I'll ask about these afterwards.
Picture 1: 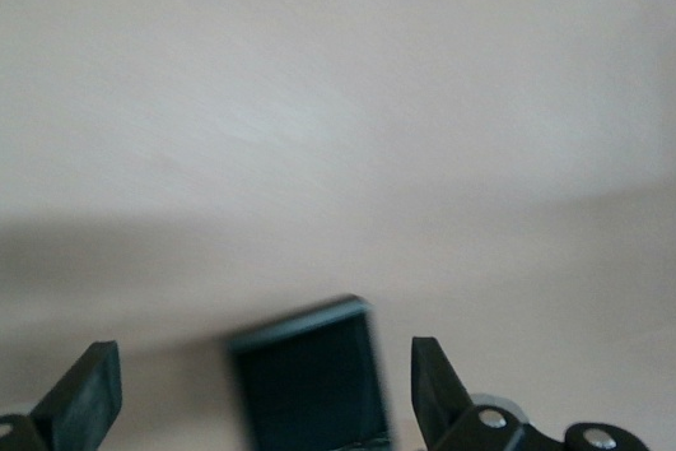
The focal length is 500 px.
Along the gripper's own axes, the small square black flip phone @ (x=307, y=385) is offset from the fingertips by 0.014 m right, 0.054 m down and 0.073 m forward.
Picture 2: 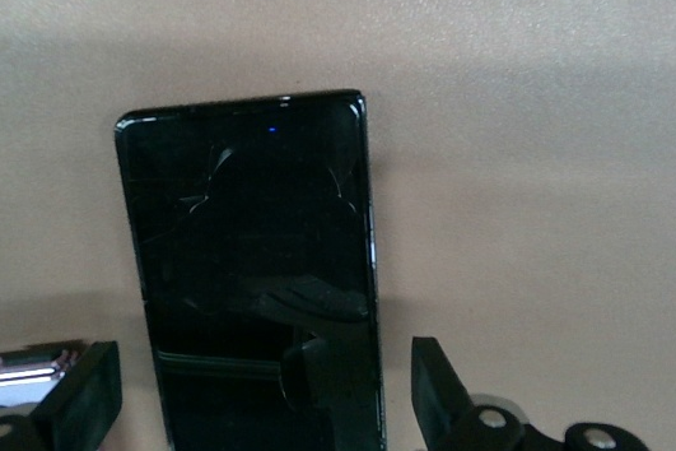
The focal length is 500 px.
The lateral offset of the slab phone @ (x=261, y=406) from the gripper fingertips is 0.002 m left.
